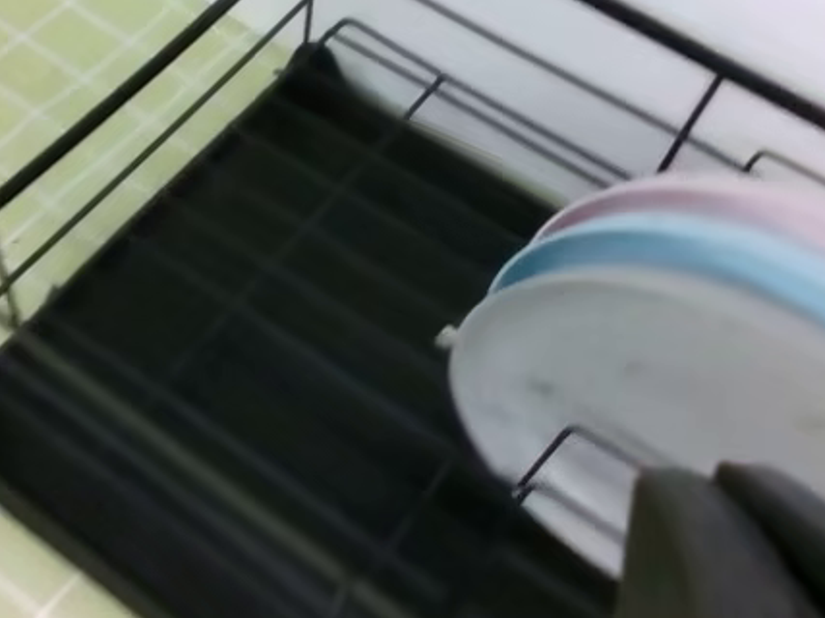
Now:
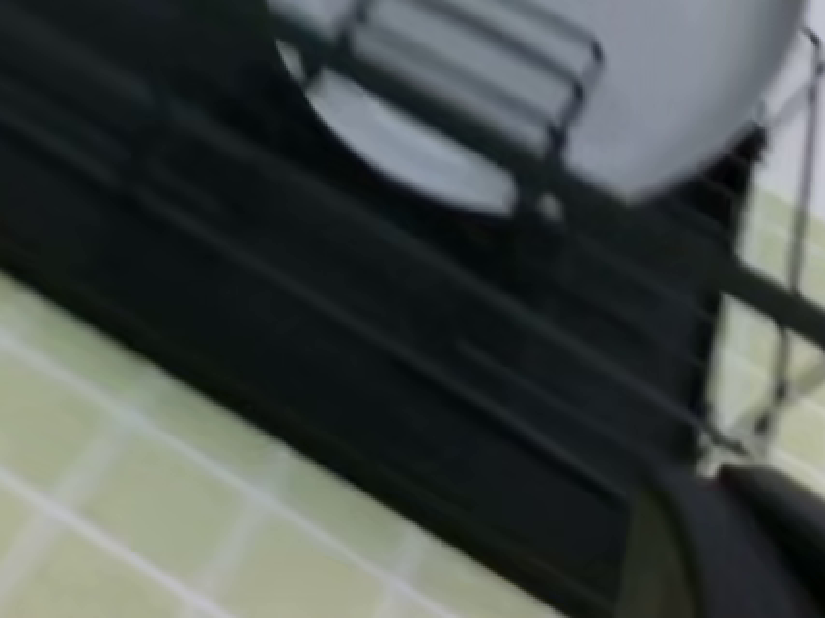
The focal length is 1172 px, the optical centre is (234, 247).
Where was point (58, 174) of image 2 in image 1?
[288, 591]
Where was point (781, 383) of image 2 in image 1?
out of view
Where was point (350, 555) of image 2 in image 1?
out of view
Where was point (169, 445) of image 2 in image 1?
out of view
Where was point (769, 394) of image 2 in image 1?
out of view
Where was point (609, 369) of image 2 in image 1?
out of view
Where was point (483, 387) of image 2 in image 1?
out of view
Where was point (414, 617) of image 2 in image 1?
out of view
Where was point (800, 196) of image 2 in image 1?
out of view
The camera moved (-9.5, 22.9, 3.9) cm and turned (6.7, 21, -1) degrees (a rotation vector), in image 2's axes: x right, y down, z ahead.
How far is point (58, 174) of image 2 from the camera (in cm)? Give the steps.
Same point in image 1: (288, 591)
Lens distortion: small
Without the rotation = (288, 591) rotated by (-6.7, -21, 1) degrees = (-171, 768)
Disparity in y = 768 − 174 = 594 px
Pixels from centre = 768 − 247 = 521 px
Depth = (focal length × move down − pixels from centre × move ahead) ÷ disparity = (1172 × 22.9 − 521 × 3.9) ÷ 594 = (26838.8 − 2031.9) ÷ 594 = 24806.9 ÷ 594 = 41.8 cm
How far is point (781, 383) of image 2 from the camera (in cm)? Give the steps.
Same point in image 1: out of view, so can't triangulate
Estimated depth ≈ 50.8 cm
